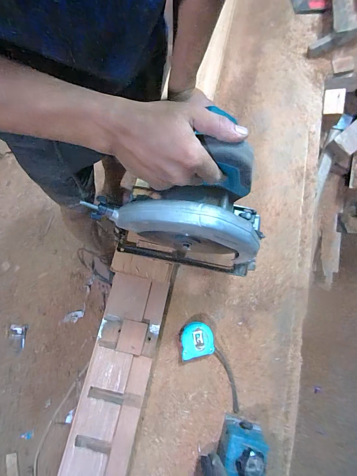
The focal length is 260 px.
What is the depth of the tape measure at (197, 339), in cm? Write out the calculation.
Endpoints: (195, 321), (195, 359)
Real size ≈ 7.7 cm
Apparent size = 359 − 321 = 38 px
Distance from the camera = focal length × real size ÷ apparent size = 260 × 7.7 ÷ 38 = 52.7 cm
